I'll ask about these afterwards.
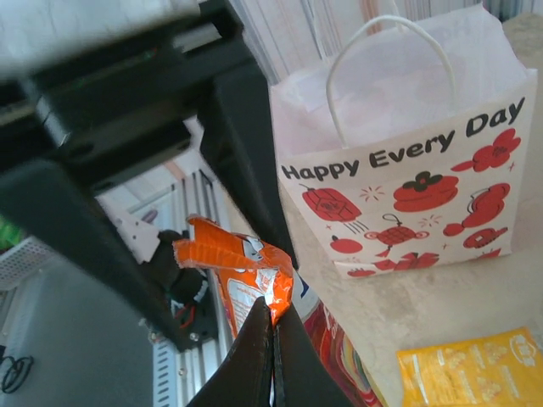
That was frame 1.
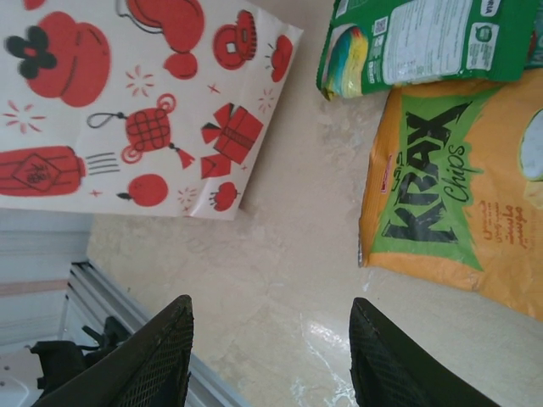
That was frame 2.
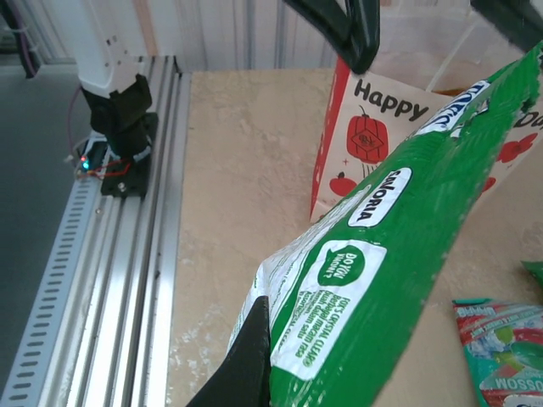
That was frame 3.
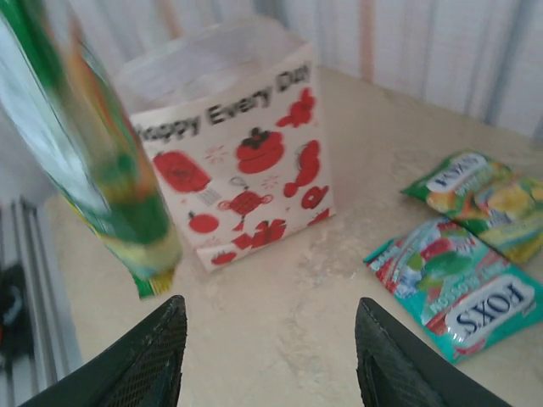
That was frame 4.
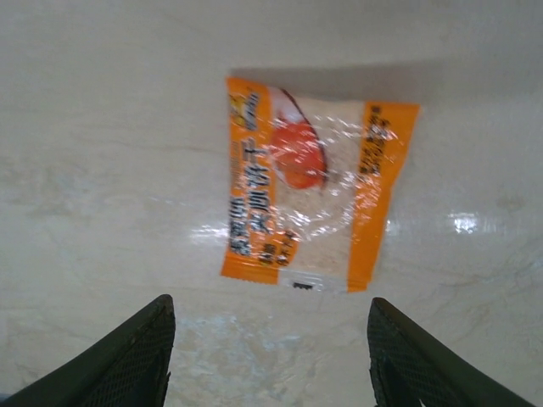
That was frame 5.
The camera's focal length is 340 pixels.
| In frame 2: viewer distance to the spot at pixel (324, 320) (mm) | 314 |
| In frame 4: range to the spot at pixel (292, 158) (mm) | 373 |
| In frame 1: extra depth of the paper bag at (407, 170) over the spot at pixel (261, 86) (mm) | 153 |
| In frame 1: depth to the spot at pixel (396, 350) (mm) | 393 |
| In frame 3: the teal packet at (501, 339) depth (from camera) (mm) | 383 |
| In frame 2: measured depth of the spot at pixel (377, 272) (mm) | 284 |
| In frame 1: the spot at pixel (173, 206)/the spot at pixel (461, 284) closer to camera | spot at pixel (461, 284) |
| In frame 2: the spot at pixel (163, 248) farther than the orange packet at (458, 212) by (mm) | 281 |
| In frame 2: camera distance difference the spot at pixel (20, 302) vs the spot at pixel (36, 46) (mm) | 471 |
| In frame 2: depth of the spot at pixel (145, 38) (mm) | 240 |
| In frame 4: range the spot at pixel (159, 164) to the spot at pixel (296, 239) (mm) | 236 |
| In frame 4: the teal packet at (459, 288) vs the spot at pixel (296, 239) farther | spot at pixel (296, 239) |
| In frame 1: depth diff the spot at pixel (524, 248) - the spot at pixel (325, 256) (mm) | -111 |
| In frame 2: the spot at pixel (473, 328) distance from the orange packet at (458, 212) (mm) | 87 |
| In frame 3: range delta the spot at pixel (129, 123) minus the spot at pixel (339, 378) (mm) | 432 |
